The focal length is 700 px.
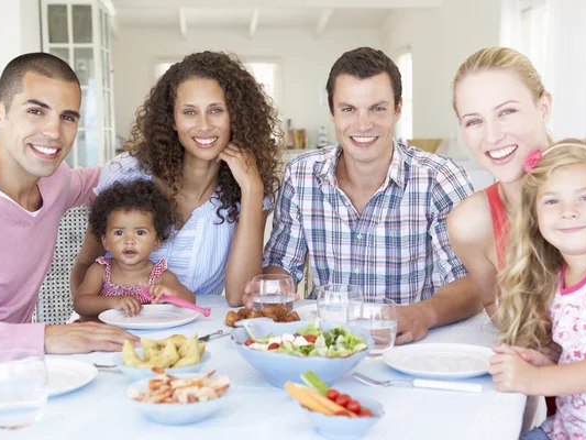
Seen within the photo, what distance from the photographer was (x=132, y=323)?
66.1 inches

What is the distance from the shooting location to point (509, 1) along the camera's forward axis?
17.8ft

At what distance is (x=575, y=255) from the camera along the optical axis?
1.49 meters

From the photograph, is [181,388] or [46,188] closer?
[181,388]

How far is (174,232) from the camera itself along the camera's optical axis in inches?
88.4

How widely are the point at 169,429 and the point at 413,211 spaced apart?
1344 mm

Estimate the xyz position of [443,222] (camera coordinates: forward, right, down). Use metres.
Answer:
(2.22, 0.48, 0.01)

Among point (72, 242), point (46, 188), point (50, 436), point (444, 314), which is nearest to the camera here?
point (50, 436)

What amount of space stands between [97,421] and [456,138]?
20.8 feet

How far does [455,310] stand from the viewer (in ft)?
5.69

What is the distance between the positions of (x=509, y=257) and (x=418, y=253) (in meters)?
0.65

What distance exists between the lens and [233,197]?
7.64 ft

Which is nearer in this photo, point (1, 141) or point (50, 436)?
point (50, 436)

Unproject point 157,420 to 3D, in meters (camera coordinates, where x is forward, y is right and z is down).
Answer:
(1.08, -0.21, 0.31)

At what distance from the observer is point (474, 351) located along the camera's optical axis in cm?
144

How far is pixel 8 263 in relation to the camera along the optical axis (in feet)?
6.32

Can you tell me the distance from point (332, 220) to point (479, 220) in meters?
0.61

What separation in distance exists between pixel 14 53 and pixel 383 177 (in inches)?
150

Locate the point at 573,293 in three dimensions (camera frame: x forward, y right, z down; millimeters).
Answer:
(1460, 586, 153)

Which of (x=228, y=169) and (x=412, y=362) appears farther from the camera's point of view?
(x=228, y=169)

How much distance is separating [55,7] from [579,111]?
14.5 ft

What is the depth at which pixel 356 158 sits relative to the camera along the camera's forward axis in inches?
87.9

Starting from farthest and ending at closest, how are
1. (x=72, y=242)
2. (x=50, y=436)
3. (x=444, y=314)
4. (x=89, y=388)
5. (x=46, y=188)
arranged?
1. (x=72, y=242)
2. (x=46, y=188)
3. (x=444, y=314)
4. (x=89, y=388)
5. (x=50, y=436)
